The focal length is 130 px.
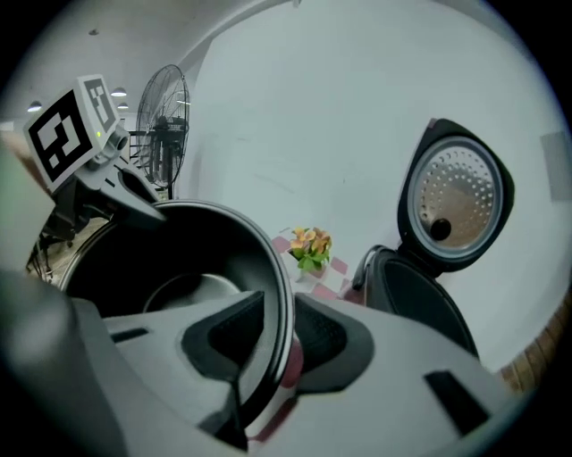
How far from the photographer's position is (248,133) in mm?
599

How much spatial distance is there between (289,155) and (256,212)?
0.324m

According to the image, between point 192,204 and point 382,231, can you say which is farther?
point 382,231

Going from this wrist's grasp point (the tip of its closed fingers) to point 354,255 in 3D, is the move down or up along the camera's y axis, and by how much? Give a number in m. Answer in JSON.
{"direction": "down", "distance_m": 0.050}

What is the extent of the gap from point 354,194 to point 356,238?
0.154m

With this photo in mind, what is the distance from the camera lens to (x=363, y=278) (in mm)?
154

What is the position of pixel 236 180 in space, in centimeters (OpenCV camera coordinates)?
(-25.1, -26.8, 72.4)

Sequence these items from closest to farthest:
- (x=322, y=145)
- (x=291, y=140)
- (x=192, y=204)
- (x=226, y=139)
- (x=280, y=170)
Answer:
(x=192, y=204) < (x=322, y=145) < (x=291, y=140) < (x=280, y=170) < (x=226, y=139)

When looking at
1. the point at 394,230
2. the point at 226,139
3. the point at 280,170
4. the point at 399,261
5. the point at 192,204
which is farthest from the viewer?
the point at 226,139

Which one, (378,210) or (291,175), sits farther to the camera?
(291,175)

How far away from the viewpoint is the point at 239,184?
716mm

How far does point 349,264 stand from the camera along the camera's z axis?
1.536 feet

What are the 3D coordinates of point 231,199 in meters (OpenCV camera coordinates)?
(-0.303, -0.173, 0.789)

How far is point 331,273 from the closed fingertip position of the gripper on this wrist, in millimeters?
371

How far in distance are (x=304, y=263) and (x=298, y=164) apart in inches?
15.31

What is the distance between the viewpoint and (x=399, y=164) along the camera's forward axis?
0.306 meters

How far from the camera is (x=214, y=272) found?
179mm

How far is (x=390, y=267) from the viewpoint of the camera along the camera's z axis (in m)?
0.187

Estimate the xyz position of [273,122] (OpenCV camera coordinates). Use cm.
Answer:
(-2.9, -46.2, 50.4)

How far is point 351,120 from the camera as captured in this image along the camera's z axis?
345mm

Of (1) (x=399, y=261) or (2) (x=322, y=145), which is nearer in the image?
(1) (x=399, y=261)

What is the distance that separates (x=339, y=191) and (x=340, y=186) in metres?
0.016

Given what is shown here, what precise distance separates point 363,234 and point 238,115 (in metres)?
0.852

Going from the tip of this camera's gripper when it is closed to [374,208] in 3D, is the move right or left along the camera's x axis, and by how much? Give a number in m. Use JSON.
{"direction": "right", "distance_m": 0.307}

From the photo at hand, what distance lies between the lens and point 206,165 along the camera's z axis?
35.13 inches

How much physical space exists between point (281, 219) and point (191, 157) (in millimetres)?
1091

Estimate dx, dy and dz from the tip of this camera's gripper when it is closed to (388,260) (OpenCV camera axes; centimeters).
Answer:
(18.3, 0.0, 7.7)
